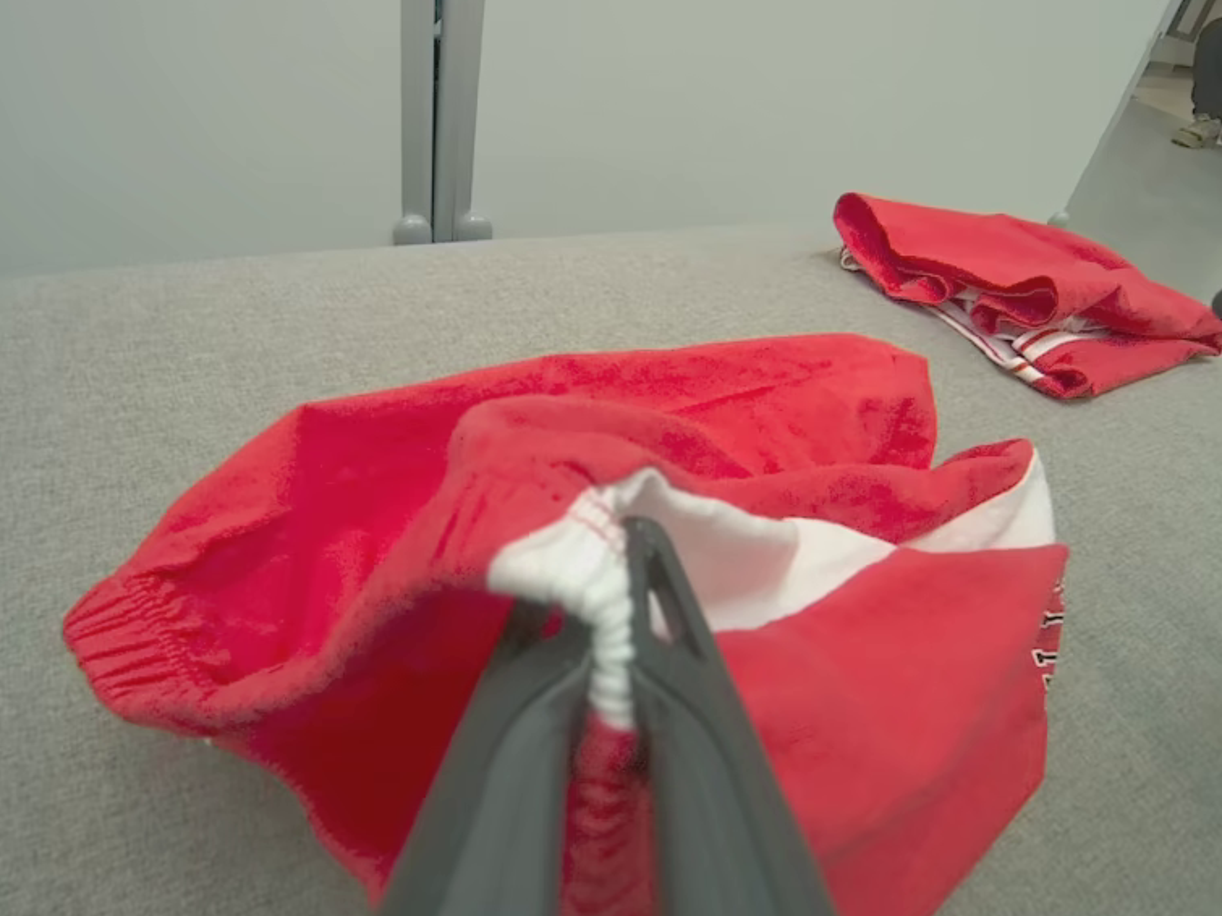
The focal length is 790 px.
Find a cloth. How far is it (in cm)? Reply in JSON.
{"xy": [1023, 285], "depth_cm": 43.0}
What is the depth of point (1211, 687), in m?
0.298
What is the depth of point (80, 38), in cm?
59.4
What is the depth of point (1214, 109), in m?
3.195
